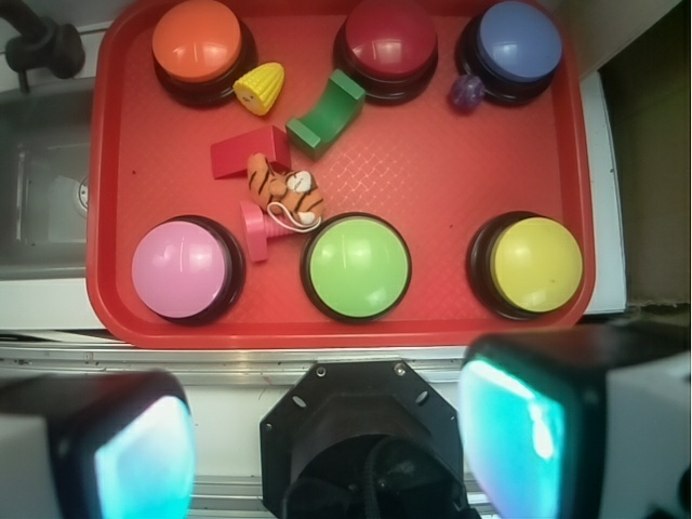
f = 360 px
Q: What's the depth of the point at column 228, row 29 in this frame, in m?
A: About 0.265 m from the camera.
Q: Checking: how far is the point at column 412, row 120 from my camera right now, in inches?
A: Maybe 11.8 in.
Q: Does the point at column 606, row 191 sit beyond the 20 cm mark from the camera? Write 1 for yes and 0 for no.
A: 1
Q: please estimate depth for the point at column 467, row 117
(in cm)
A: Maybe 30.2 cm.
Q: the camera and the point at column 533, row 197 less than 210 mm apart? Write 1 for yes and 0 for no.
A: 0
